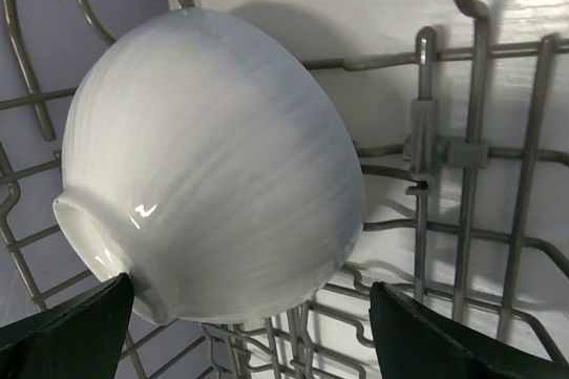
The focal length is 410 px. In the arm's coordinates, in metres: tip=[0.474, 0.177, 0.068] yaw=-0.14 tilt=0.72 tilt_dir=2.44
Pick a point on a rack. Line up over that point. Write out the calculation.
Rack: pixel (270, 376)
Where the gripper would land: (250, 288)
Gap right in the image ≈ -0.033 m, ignoring height (the point only appears right of the landing spot because of the viewpoint)
Gap up in the image ≈ -0.122 m
Image right, in the arm's axes = (cos(yaw), sin(yaw)) = (cos(-0.14), sin(-0.14)) = (0.990, -0.140)
Image up, in the arm's axes = (-sin(yaw), cos(yaw)) = (0.140, 0.990)
Move = gap right * image right + gap up * image up = -0.033 * (0.990, -0.140) + (-0.122) * (0.140, 0.990) = (-0.050, -0.116) m
Target = tip + move = (0.474, 0.177) + (-0.050, -0.116) = (0.424, 0.061) m
Distance to move = sqrt((-0.050)^2 + (-0.116)^2) = 0.126 m
Lined up to begin with (within 0.02 m)? 0.126 >= 0.02, so no
